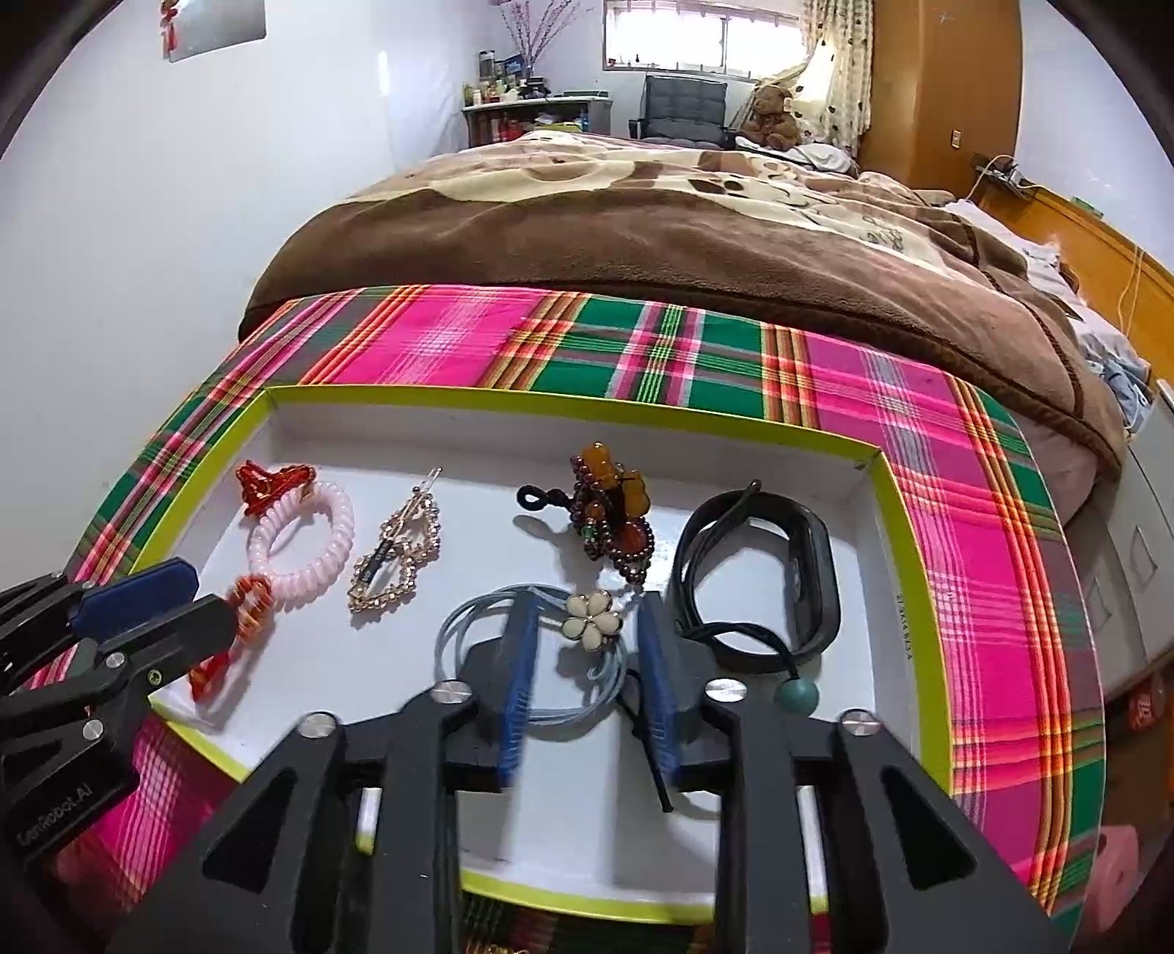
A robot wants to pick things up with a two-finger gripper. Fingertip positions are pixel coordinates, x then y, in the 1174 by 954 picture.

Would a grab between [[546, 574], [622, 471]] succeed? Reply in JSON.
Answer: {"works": true}

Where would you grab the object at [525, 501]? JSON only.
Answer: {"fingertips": [[470, 499], [696, 520]]}

